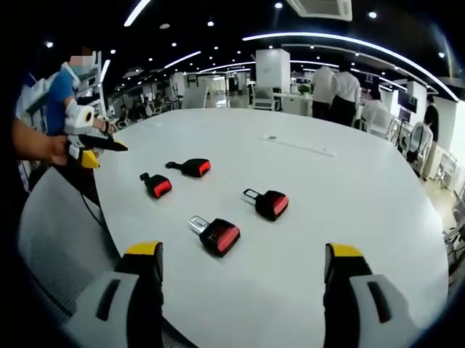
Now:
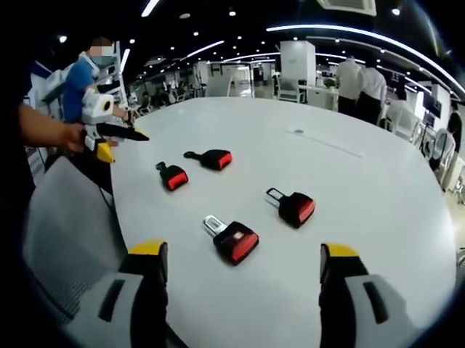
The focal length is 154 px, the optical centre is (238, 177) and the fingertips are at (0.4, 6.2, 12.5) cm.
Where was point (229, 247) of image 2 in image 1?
[215, 241]
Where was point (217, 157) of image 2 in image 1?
[197, 165]
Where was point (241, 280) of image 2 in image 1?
[228, 270]
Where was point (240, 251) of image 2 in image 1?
[224, 243]
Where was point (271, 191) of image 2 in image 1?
[247, 191]
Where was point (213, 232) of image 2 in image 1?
[198, 231]
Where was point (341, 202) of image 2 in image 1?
[314, 197]
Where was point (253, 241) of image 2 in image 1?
[235, 234]
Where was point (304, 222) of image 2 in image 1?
[279, 215]
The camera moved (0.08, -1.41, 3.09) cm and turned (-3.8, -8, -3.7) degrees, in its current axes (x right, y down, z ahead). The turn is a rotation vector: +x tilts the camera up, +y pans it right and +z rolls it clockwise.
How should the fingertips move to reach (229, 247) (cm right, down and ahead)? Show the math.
Match in image 1: (215, 241)
Lens distortion: too large to triangulate
Depth by eye ~ 17.8 cm
Right of the camera ~ -1.0 cm
Down from the camera ~ 8.8 cm
From the fingertips = (right, down, depth) - fingertips = (-1.0, 8.8, 17.8) - (0.4, 6.2, 12.5) = (-1.4, 2.6, 5.3) cm
Between the fingers? no
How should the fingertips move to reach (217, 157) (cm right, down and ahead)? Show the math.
Match in image 1: (197, 165)
Lens distortion: small
With the camera's turn undone = (197, 165) rotated by (3.8, 8, 3.7) degrees = (220, 153)
Disparity in y = 153 - 157 = -4 px, too small to triangulate
Depth by eye ~ 34.9 cm
Right of the camera = (x - centre x) * depth / focal length = (217 - 238) * 34.9 / 154 = -4.8 cm
Down from the camera = (y - centre y) * depth / focal length = (157 - 177) * 34.9 / 154 = -4.5 cm
From the fingertips = (right, down, depth) - fingertips = (-4.8, -4.5, 34.9) - (0.4, 6.2, 12.5) = (-5.2, -10.7, 22.4) cm
Between the fingers? no
